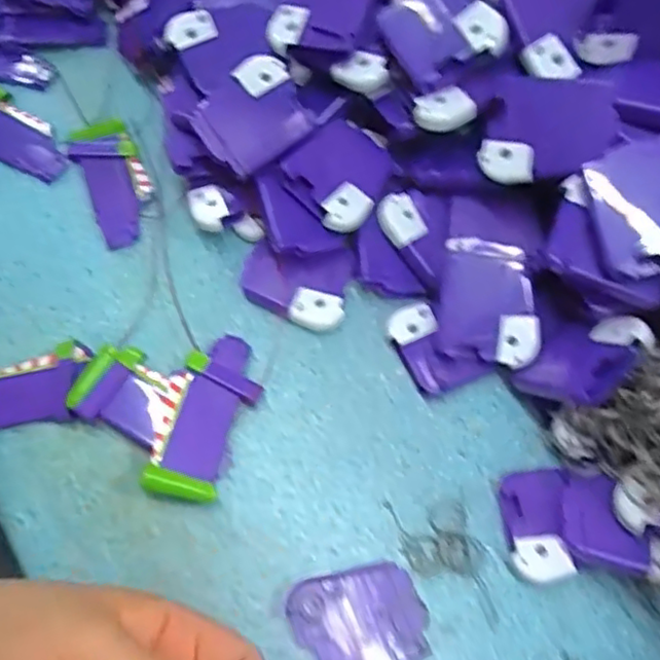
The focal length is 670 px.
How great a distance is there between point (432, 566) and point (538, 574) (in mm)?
50

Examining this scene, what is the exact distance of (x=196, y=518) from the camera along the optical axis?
0.340 meters

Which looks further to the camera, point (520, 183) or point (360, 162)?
point (360, 162)

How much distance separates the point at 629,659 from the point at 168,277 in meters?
0.311

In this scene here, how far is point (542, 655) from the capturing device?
31.3 centimetres

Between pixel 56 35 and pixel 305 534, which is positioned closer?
pixel 305 534

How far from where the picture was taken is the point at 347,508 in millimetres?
342

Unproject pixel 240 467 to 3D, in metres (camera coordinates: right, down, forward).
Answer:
(-0.047, 0.072, 0.349)

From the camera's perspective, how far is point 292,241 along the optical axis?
37.1 cm

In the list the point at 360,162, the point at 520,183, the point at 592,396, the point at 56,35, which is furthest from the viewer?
the point at 56,35

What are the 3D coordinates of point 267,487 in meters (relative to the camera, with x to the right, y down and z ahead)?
(-0.032, 0.082, 0.346)

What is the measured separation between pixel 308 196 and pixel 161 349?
11.8cm

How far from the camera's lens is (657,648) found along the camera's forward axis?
1.027ft

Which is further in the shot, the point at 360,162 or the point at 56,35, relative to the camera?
the point at 56,35

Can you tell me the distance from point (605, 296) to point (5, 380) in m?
0.316

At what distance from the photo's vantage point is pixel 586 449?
33.0 centimetres

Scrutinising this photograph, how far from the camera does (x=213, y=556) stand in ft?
1.086

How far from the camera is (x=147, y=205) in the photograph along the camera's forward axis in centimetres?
41.0

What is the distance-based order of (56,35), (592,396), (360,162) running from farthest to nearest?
(56,35)
(360,162)
(592,396)

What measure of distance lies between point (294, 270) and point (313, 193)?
4.4 centimetres

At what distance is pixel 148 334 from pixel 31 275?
8.3cm

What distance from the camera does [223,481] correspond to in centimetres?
34.6

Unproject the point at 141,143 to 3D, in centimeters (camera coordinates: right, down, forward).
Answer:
(-11.9, -11.8, 42.2)
